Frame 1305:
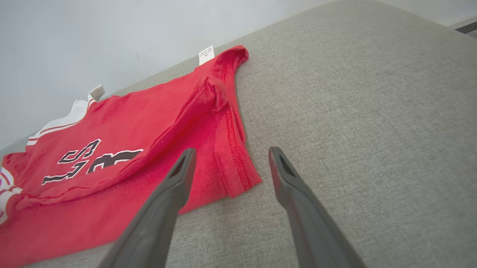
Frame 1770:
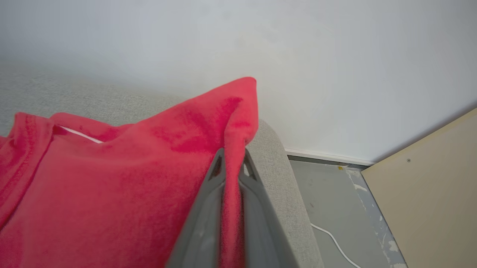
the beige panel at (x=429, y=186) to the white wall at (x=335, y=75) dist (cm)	57.1
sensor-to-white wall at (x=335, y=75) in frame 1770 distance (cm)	46.1
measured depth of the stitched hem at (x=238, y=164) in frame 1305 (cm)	14.1
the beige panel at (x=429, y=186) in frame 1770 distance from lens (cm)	62.0
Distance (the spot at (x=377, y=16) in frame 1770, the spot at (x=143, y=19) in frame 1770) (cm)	44.6
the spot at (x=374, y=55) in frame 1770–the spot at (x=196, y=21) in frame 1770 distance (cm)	41.5
